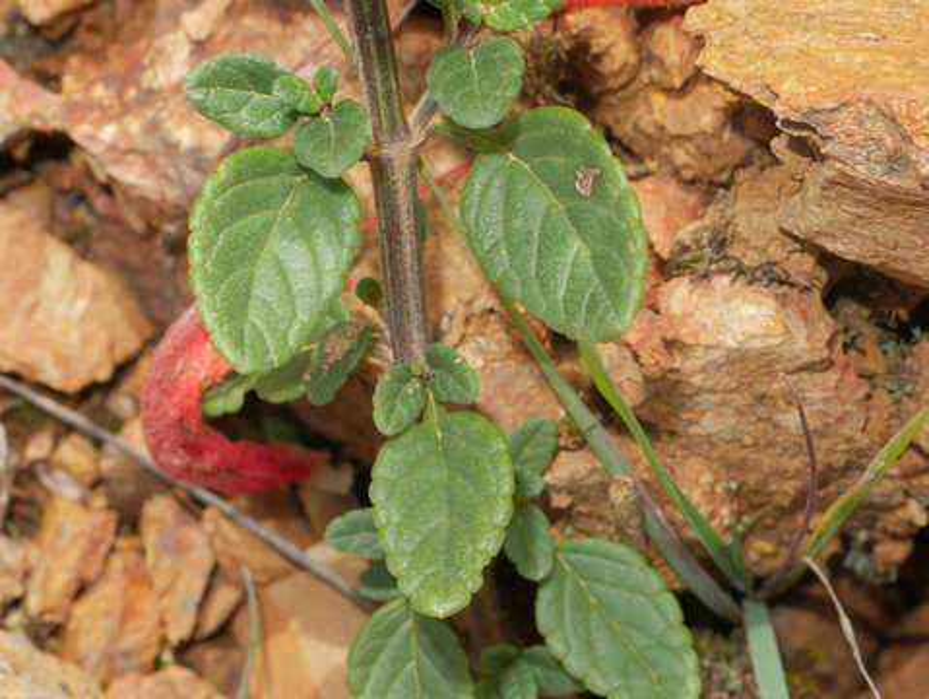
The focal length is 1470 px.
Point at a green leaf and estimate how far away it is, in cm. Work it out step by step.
Location: (557, 224)
Edges: (512, 121), (608, 340)
Size in the image = sqrt((608 - 512)**2 + (340 - 121)**2) = 239 px
True size ~ 3.7 cm
Distance from the camera = focal length * true size / size in the image = 1470 * 3.7 / 239 = 22.8 cm
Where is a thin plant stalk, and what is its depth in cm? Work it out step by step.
Location: (611, 455)
Edges: (421, 167), (724, 618)
Size in the image = sqrt((724 - 421)**2 + (618 - 167)**2) = 543 px
True size ~ 10.5 cm
Distance from the camera = focal length * true size / size in the image = 1470 * 10.5 / 543 = 28.4 cm
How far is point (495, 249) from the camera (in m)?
0.229
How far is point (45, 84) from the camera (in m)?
0.344
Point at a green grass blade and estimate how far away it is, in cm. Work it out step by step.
Location: (664, 474)
Edges: (578, 342), (745, 591)
Size in the image = sqrt((745 - 578)**2 + (591 - 342)**2) = 300 px
True size ~ 5.7 cm
Distance from the camera = focal length * true size / size in the image = 1470 * 5.7 / 300 = 27.9 cm
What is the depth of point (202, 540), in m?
0.348
